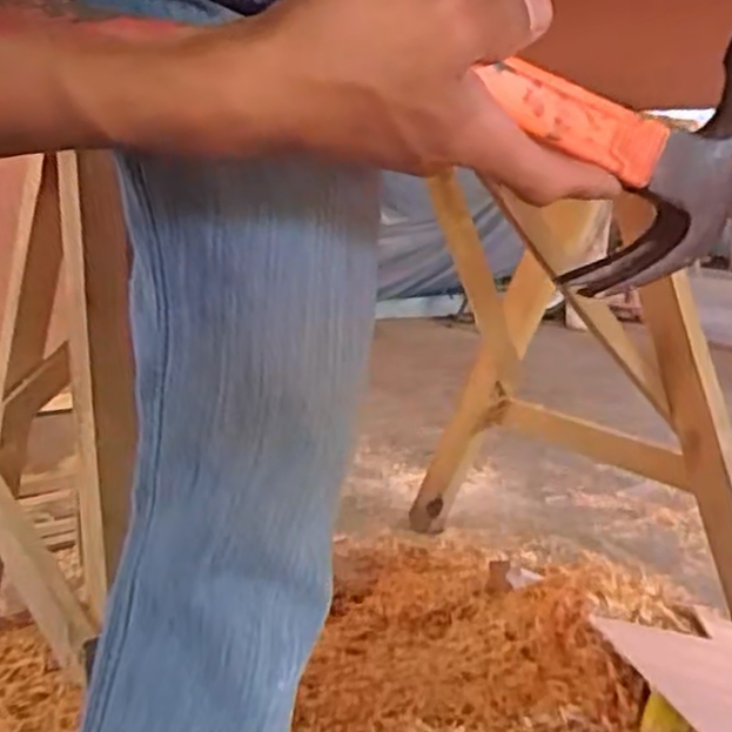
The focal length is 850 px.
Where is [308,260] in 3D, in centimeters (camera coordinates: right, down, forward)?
(-2.9, -5.3, 42.0)

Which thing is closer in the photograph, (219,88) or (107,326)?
(219,88)

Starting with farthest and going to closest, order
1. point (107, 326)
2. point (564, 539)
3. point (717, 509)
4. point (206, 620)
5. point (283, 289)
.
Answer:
point (564, 539), point (717, 509), point (107, 326), point (206, 620), point (283, 289)

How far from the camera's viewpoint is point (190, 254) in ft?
1.390

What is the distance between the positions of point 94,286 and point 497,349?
2.529 feet

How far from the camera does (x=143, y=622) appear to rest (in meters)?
0.479

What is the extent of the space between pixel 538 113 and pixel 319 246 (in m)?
0.136

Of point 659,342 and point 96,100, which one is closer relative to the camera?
point 96,100

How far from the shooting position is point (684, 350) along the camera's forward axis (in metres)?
1.131

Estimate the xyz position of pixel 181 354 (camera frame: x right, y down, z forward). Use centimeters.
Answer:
(-9.5, -0.6, 43.7)

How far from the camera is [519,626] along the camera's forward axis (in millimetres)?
994

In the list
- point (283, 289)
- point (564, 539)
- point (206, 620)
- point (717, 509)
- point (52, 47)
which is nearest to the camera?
point (52, 47)

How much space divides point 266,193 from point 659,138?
0.182 metres

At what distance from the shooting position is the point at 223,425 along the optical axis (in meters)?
0.434

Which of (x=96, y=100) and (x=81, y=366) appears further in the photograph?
(x=81, y=366)

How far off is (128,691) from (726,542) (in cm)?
84.1

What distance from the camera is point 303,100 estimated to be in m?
0.268

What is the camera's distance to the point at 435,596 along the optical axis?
47.14 inches

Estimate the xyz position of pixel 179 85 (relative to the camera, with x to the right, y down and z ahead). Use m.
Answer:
(-0.058, -0.087, 0.257)

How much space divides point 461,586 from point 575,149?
38.19 inches

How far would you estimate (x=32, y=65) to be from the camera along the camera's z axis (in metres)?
0.243

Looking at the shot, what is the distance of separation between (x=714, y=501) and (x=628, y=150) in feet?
2.837

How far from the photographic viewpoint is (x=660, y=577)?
4.801 ft
